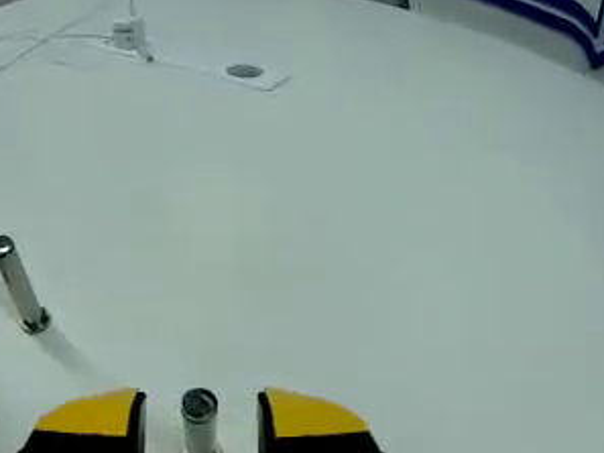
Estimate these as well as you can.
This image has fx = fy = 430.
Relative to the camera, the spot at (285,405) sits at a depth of 10.0 centimetres.
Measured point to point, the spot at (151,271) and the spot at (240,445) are 11.0 centimetres apart.
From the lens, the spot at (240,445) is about 16.4 centimetres away.
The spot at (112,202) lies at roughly 26.3 centimetres from the camera.
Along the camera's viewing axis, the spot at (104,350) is 18.4 centimetres out.
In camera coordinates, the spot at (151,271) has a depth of 22.7 centimetres.
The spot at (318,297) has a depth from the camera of 23.2 centimetres.
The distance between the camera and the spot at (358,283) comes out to 24.5 centimetres.
